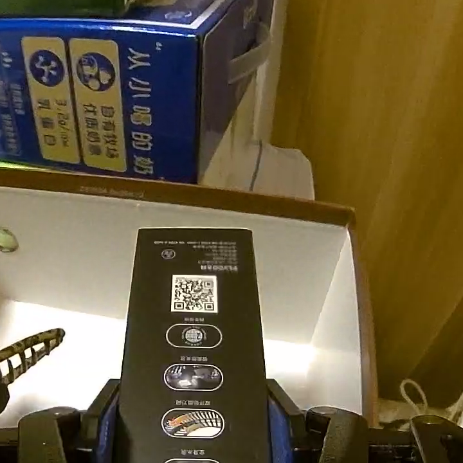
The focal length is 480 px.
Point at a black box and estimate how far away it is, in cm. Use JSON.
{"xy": [193, 436], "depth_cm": 10.8}
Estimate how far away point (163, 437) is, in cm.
10.8
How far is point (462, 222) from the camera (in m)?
0.496
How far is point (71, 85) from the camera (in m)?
0.226
